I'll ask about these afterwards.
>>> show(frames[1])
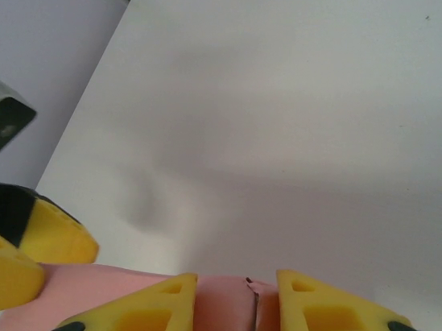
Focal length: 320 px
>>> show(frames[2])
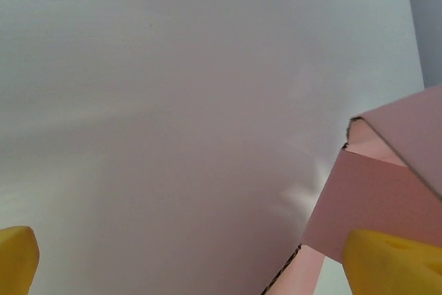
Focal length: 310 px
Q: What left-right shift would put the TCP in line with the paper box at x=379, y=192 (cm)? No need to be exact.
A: Estimate: 6 centimeters right.
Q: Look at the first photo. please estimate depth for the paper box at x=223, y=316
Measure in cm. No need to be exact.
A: The camera is 8 centimeters from the paper box at x=223, y=316.
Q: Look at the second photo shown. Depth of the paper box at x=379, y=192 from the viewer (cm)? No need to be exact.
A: Close to 10 centimeters.
